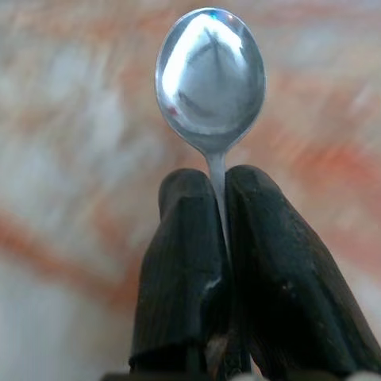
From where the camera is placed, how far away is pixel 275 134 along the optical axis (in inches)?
7.75

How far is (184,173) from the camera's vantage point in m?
0.092

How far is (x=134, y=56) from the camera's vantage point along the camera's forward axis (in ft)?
0.797

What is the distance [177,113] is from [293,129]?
109 mm

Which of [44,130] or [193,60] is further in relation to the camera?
[44,130]

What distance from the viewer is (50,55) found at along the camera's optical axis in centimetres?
23.6

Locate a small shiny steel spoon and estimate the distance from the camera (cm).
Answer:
(210, 76), 11.4 cm

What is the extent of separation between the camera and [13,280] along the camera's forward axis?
12.5 cm

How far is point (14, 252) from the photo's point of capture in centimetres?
13.3

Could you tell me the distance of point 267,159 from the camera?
182 millimetres

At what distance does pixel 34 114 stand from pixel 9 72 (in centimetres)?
5.5

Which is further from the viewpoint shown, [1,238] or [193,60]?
[1,238]

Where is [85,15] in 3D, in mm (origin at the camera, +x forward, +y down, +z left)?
(281, -158, 95)

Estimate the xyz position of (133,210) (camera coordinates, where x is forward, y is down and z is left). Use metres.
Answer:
(0.152, 0.010, 0.027)

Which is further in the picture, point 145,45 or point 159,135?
point 145,45

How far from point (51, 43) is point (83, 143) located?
123 mm

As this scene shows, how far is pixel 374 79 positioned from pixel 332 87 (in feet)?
0.127

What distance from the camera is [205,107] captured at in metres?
0.115
